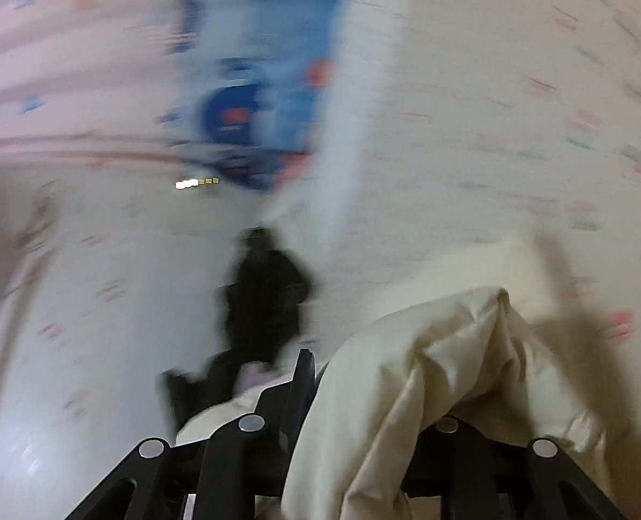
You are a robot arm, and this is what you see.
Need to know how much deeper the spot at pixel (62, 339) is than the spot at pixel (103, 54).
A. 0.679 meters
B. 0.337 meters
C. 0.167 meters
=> B
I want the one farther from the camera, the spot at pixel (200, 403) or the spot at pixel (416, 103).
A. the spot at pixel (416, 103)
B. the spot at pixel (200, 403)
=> B
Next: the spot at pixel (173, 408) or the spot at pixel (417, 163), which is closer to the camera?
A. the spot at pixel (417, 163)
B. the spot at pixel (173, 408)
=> A
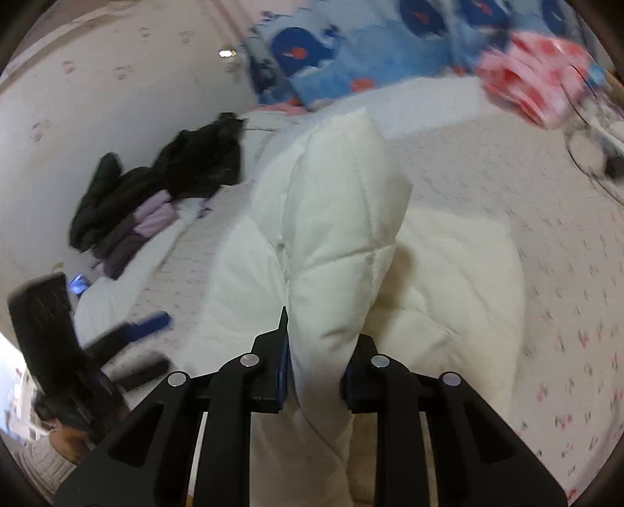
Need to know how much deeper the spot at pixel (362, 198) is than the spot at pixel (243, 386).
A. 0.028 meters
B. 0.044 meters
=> A
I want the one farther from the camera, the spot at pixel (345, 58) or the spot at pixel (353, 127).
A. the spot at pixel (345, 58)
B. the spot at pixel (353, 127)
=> A
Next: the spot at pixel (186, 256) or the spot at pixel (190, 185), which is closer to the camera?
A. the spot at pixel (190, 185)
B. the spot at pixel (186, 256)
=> B
